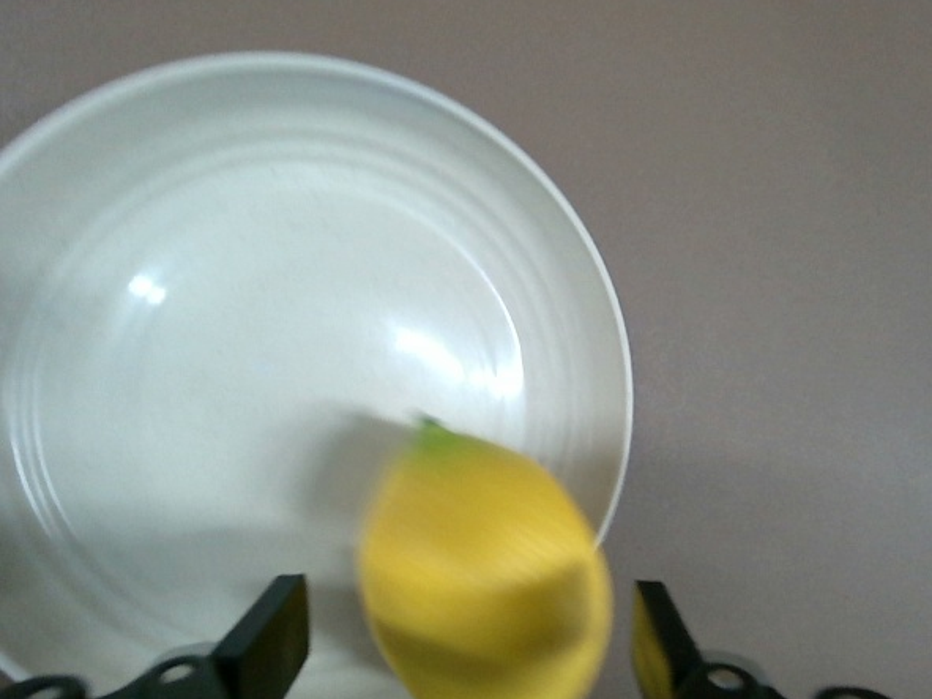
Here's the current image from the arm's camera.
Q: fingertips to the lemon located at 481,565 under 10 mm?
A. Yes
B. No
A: B.
